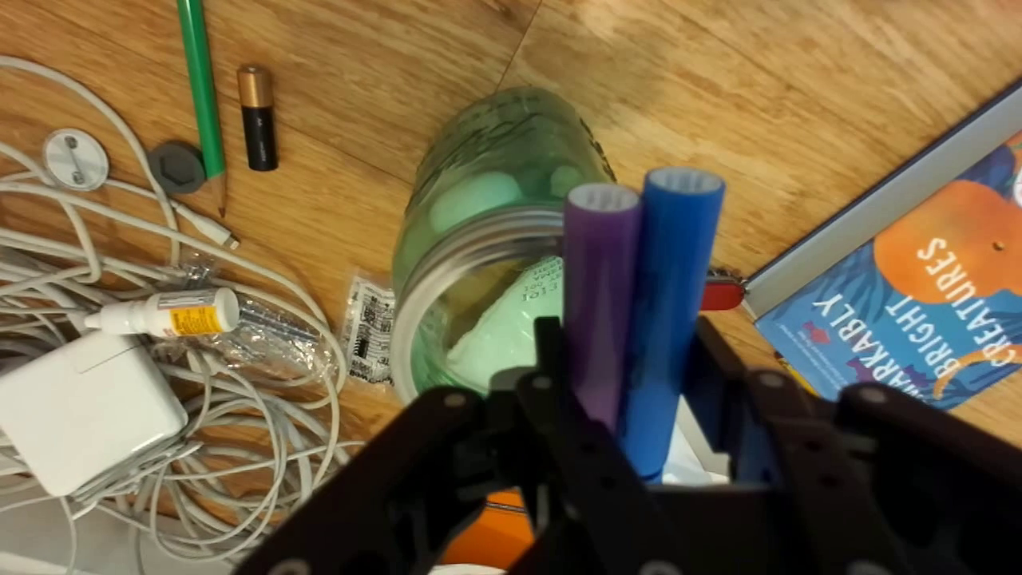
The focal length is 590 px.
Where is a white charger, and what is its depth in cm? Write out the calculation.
Location: (90, 406)
Endpoints: (54, 350), (117, 463)
Apparent size = √((117 - 54)² + (463 - 350)²) = 129 px
Physical size ≈ 7.0 cm
Depth = focal length × physical size / apparent size = 590 × 7.0 / 129 = 32.0 cm
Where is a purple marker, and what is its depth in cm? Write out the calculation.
Location: (601, 204)
Endpoints: (563, 305), (630, 308)
Apparent size = √((630 - 563)² + (308 - 305)²) = 67 px
Physical size ≈ 1.5 cm
Depth = focal length × physical size / apparent size = 590 × 1.5 / 67 = 13.2 cm
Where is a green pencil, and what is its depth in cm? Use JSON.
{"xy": [200, 85], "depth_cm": 28.1}
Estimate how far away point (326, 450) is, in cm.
36.2
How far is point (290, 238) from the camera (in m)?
0.329
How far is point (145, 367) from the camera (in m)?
0.330
